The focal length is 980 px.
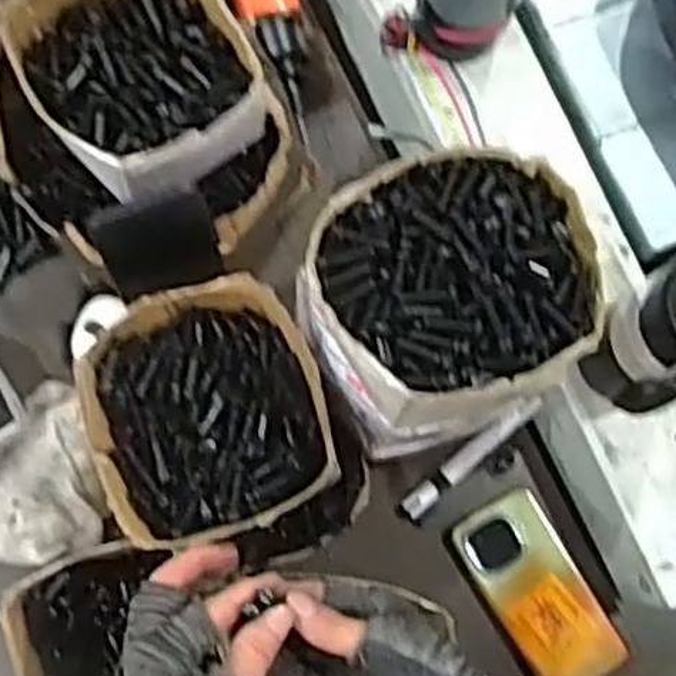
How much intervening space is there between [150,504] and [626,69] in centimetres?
51.2

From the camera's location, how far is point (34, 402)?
773 millimetres

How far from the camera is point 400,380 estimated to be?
0.549 metres

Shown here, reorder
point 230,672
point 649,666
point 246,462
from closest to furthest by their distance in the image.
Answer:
point 230,672 → point 246,462 → point 649,666

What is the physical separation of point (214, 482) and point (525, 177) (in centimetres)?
27.7

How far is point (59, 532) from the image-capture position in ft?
2.402

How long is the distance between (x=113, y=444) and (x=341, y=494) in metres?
0.167

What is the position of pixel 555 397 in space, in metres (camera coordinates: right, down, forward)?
(0.173, 0.048, 0.778)

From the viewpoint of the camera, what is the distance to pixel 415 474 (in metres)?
0.787

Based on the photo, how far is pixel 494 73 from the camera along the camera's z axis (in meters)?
0.803

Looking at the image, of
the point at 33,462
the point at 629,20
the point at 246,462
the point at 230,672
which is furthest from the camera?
the point at 629,20

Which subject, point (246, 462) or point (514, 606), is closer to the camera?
point (246, 462)

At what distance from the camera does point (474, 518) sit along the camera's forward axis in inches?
30.84

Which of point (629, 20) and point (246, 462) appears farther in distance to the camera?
point (629, 20)

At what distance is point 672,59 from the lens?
0.799m

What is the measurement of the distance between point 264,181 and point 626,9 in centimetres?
32.7

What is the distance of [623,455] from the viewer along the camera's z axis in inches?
29.44

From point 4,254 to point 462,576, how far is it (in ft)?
1.467

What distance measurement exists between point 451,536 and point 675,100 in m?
0.391

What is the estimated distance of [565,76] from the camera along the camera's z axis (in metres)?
0.817

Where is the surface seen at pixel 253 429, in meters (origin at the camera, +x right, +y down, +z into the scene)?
(-0.057, 0.062, 0.657)

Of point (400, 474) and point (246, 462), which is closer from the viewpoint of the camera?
point (246, 462)

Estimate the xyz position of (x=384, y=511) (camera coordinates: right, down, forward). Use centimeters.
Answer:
(3.8, 14.1, 78.8)
